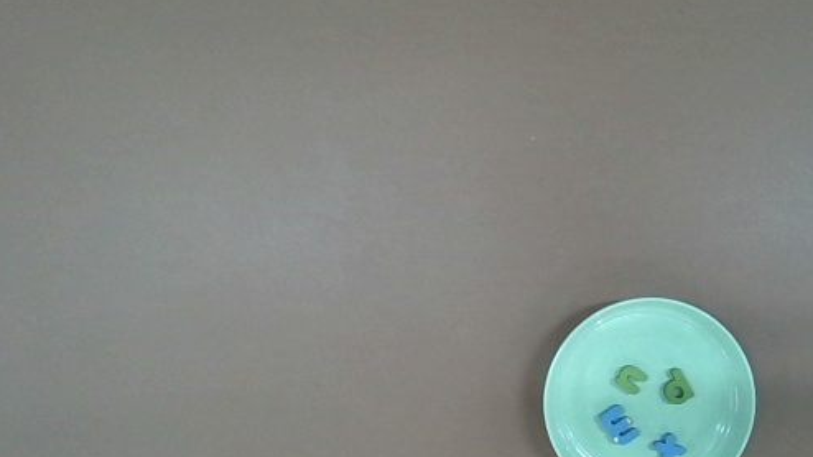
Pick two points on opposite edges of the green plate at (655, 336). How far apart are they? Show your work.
Actual span ≈ 19.9 cm
Opposite edges: (543, 401), (754, 401)
Span in pixels = 754 - 543 = 211 px
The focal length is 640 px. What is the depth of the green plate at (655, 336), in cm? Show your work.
Depth = focal length × actual span / span in pixels = 640 × 19.9 / 211 = 60.4 cm
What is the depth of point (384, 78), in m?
0.62
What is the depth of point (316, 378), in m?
0.63
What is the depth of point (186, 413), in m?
0.63
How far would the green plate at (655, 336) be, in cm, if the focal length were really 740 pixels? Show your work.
Depth = focal length × actual span / span in pixels = 740 × 19.9 / 211 = 69.8 cm
